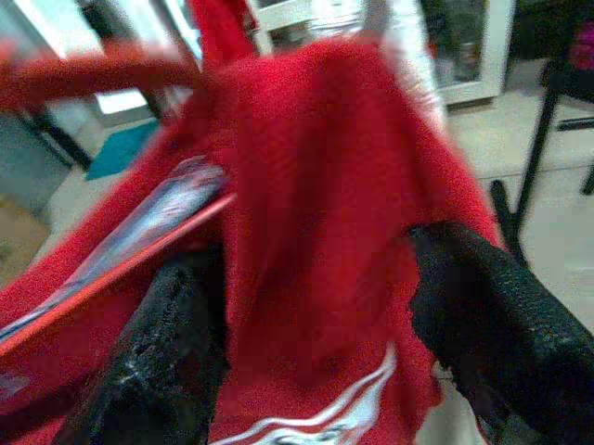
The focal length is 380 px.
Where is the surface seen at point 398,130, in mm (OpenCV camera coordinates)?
(21, -19, 80)

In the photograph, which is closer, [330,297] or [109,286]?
[109,286]

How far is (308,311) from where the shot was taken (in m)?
0.11

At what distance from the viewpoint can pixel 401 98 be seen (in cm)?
7.7

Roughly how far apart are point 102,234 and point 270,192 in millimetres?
45

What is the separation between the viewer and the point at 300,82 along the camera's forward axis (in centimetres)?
7.0

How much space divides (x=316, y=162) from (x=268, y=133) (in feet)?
0.04

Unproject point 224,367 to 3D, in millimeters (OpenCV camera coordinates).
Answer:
(-15, 29, 74)

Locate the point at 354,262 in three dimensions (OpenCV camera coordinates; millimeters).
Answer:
(14, 11, 97)

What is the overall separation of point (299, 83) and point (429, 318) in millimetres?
57

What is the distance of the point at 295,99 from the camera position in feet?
0.23

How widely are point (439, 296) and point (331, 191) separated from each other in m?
0.03

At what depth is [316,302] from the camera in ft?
0.34

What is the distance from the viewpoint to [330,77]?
0.233 feet

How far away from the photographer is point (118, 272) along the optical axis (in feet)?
0.25

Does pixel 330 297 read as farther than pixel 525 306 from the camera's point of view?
Yes

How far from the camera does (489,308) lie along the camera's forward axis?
2.56 inches

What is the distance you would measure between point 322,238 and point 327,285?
0.01 meters

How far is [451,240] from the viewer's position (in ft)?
0.26

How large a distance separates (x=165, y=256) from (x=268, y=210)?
0.075 ft

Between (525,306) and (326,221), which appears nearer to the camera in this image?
(525,306)
